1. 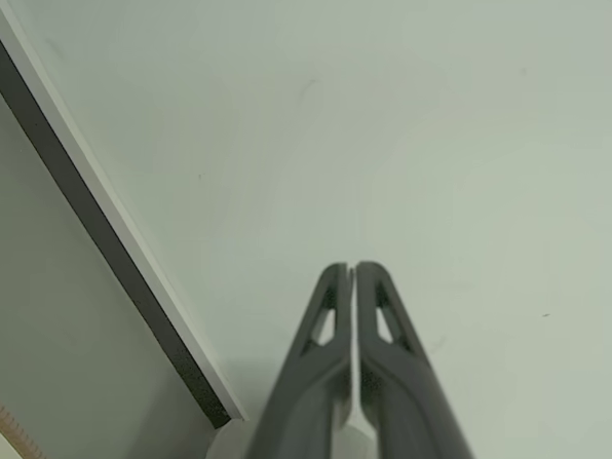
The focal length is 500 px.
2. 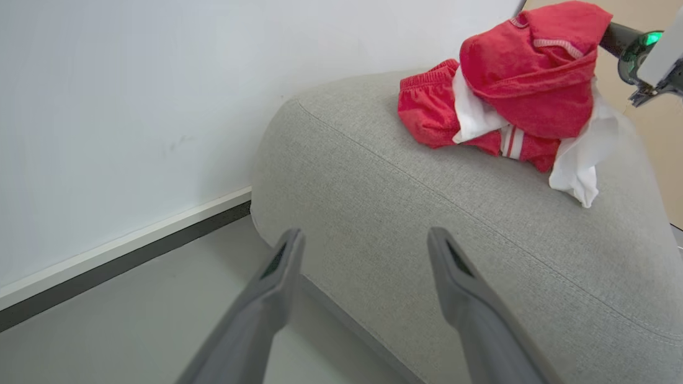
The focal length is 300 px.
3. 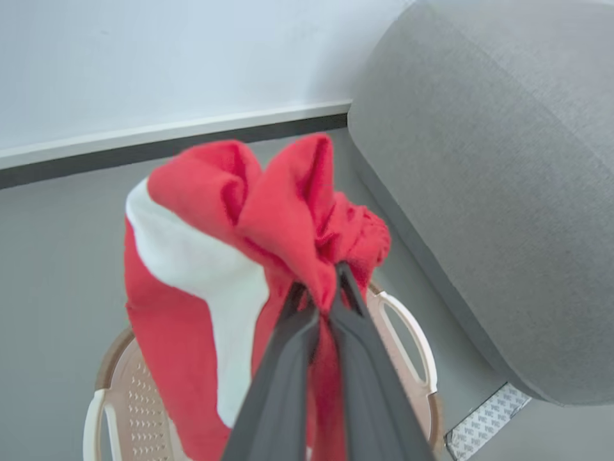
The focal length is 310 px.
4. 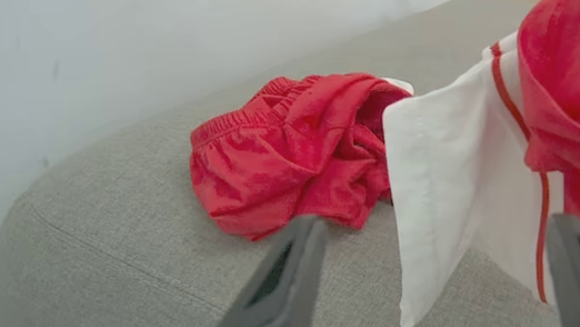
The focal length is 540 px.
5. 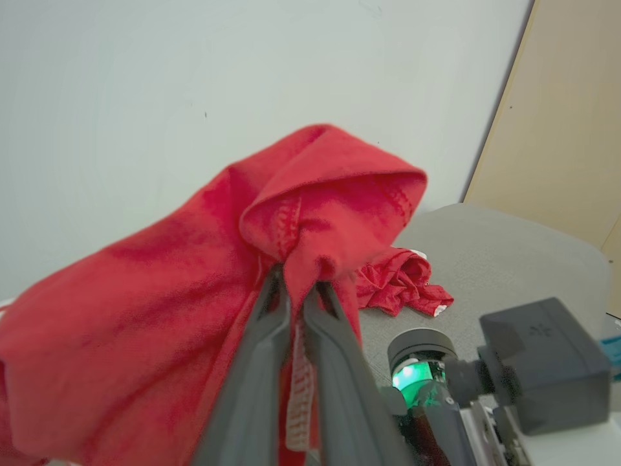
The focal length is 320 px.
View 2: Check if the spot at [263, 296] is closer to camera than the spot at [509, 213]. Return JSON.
{"result": true}
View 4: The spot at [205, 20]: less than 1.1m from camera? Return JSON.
{"result": true}
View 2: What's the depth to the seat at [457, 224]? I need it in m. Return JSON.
{"result_m": 0.298}
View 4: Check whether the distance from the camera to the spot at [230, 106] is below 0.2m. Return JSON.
{"result": false}
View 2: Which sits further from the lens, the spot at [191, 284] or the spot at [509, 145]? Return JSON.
{"result": "spot at [191, 284]"}
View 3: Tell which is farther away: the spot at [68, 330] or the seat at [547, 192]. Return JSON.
{"result": "spot at [68, 330]"}
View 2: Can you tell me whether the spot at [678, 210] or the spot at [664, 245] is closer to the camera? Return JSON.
{"result": "spot at [664, 245]"}
